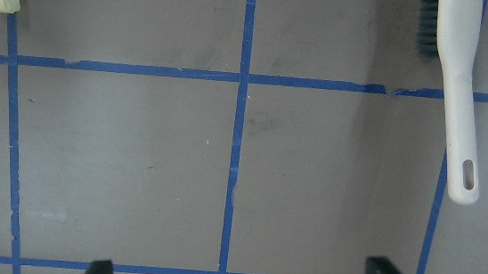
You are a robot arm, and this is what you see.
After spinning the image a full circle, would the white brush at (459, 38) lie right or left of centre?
right
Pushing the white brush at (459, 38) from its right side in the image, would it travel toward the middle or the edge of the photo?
the middle
